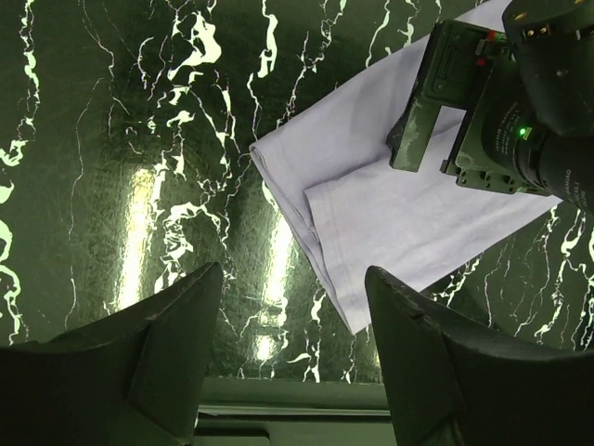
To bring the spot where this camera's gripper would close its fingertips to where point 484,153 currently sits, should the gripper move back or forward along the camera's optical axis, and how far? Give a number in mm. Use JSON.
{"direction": "forward", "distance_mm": 100}

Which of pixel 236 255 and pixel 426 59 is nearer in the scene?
pixel 426 59

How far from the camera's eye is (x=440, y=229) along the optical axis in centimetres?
36.7

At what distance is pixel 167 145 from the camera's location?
11.76 inches

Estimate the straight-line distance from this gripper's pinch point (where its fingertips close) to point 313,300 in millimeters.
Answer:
208

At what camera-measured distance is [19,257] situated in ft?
0.937

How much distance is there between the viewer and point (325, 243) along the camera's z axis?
341mm

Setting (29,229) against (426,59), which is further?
(29,229)

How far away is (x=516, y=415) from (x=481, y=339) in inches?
0.92

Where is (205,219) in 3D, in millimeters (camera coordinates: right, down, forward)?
(-81, -6, 315)

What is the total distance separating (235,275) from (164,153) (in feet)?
0.398

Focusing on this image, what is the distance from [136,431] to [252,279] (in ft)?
0.840

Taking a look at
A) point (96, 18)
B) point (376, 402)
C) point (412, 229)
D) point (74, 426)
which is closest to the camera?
point (74, 426)

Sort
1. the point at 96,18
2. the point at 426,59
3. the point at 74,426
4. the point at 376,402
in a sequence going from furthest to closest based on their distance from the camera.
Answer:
the point at 376,402
the point at 96,18
the point at 426,59
the point at 74,426

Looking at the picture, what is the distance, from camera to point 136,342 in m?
0.075

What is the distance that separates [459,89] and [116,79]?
0.257 meters

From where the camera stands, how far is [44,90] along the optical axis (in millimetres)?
273

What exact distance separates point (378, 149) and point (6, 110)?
0.303 m

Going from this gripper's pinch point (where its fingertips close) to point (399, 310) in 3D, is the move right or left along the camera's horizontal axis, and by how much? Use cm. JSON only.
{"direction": "right", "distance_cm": 3.1}

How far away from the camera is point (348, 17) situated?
0.317 metres

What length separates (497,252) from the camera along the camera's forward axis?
391mm

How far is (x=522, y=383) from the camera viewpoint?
0.153 feet

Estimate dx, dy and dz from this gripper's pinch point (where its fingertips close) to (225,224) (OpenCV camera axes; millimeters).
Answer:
(-63, -21, 171)

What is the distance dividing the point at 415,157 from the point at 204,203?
0.177 meters

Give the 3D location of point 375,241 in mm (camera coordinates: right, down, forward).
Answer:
(75, 14, 354)

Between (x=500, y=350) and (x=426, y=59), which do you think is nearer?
(x=500, y=350)

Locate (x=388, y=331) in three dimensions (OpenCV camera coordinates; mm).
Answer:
(29, 34, 117)
